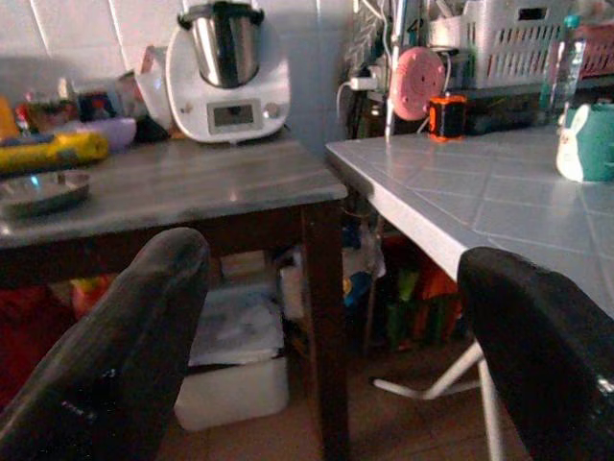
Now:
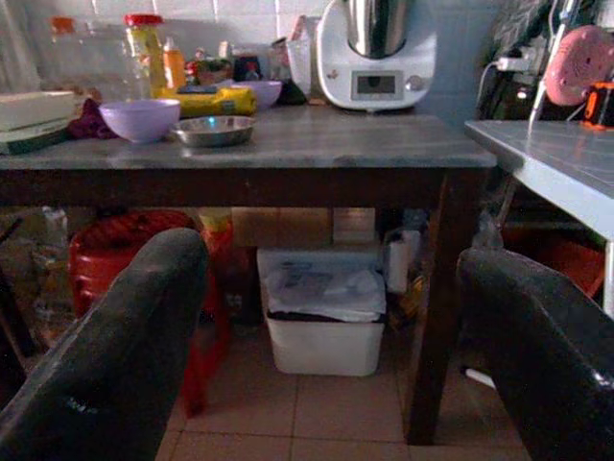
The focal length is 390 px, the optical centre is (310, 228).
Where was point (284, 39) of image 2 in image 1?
[132, 73]
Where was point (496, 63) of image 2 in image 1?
[348, 84]
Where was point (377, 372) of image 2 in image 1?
[289, 404]
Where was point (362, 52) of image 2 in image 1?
[215, 82]
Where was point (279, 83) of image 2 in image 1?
[133, 120]
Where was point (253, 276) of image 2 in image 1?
hidden
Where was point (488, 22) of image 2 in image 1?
[339, 42]
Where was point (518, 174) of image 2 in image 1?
[372, 200]
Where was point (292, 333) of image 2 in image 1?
[190, 389]
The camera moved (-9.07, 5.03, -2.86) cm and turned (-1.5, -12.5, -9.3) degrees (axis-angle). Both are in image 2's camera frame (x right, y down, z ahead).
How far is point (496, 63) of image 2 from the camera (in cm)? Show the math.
Same point in image 1: (348, 84)
Lens distortion: small
With the camera's turn undone = (348, 84) rotated by (1.5, 12.5, 9.3) degrees = (463, 80)
Shift in x = 463 - 496 = -33 px
Pixels from centre = 463 - 310 = 153 px
Depth = (focal length * move right - pixels from centre * move ahead) / shift = (390 * (-9.07) - 153 * (-2.86)) / (-33) = (-3537.3 - (-437.58)) / (-33) = -3099.72 / (-33) = 93.9 cm
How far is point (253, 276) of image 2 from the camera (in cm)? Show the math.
Same point in image 1: hidden, so can't triangulate
Estimated depth: about 125.5 cm
